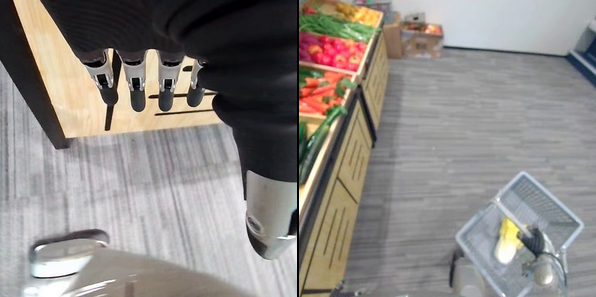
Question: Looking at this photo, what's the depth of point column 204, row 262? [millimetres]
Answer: 574 millimetres or so.

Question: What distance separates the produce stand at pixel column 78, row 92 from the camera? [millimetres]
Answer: I'd estimate 379 millimetres.

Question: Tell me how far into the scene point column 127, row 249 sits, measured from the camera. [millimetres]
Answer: Maybe 535 millimetres.

